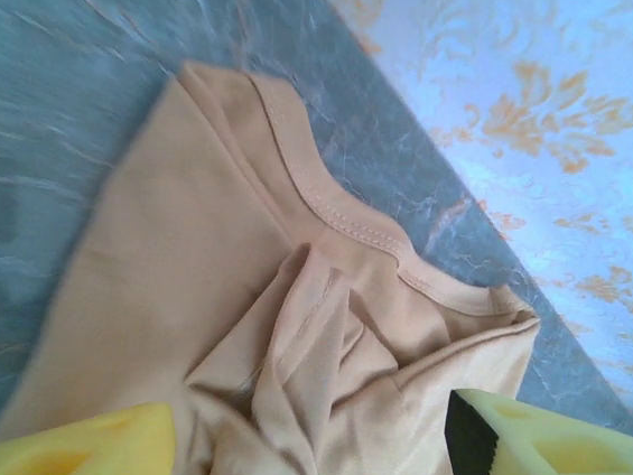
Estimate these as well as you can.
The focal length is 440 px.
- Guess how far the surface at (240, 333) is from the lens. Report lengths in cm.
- about 12.2 centimeters
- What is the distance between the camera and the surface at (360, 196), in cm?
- about 15.3 centimeters
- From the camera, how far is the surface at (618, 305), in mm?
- about 263 millimeters
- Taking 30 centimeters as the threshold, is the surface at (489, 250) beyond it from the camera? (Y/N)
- N
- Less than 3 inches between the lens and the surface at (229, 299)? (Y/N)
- N
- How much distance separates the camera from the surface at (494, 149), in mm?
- about 187 millimeters
